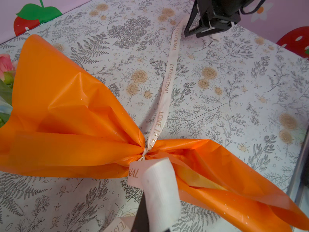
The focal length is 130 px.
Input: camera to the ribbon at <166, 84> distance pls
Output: 0.318 m.
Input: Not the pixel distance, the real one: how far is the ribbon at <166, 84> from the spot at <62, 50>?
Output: 0.292 m.
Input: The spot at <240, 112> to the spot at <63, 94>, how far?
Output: 0.350 m.
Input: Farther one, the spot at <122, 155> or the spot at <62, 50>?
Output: The spot at <62, 50>.
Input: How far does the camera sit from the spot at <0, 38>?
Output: 0.356 m.
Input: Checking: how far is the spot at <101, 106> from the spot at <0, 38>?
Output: 0.424 m.
